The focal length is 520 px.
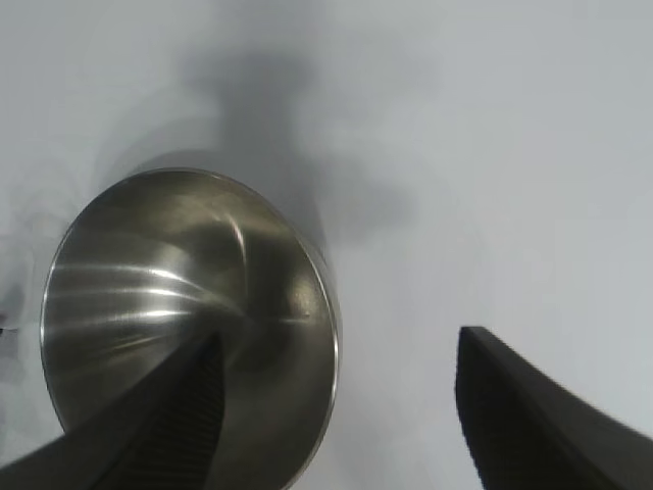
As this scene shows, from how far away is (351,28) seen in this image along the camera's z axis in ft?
1.05

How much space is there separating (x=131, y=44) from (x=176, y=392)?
12.57 inches

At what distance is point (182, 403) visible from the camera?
92 millimetres

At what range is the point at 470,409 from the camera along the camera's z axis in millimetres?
111

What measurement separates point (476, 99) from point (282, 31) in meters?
0.13

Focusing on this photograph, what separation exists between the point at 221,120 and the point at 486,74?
0.16 meters

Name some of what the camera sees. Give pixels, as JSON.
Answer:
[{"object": "bowl", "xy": [185, 338]}]

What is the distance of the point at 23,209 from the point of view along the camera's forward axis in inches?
14.27

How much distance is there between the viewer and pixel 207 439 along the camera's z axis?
10.8 centimetres

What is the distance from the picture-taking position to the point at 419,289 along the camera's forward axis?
11.84 inches

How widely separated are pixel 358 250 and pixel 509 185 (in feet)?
0.30

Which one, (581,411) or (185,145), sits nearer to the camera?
(581,411)

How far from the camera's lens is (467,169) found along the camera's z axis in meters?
0.30

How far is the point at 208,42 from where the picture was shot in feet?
1.11

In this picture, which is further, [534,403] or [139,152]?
[139,152]

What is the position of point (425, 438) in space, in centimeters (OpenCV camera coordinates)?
(5.3, 11.3, 29.1)

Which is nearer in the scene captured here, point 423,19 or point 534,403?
point 534,403

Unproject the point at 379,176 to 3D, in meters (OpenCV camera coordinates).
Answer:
(0.029, -0.034, 0.311)
